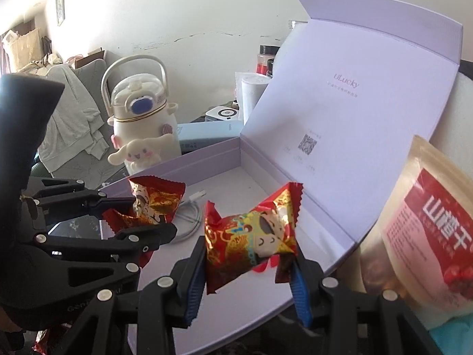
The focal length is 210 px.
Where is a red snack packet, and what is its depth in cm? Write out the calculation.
Location: (239, 242)
Edge pixels: (206, 238), (295, 237)
Size in the image = sqrt((295 - 206)^2 + (238 - 237)^2) = 89 px
True size ≈ 4.1 cm
Depth = focal length * true size / size in the image = 210 * 4.1 / 89 = 9.7 cm
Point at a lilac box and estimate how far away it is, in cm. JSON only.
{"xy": [366, 78], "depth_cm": 17.8}
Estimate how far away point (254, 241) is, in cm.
9.0
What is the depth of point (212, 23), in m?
0.436
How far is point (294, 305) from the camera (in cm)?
19.2
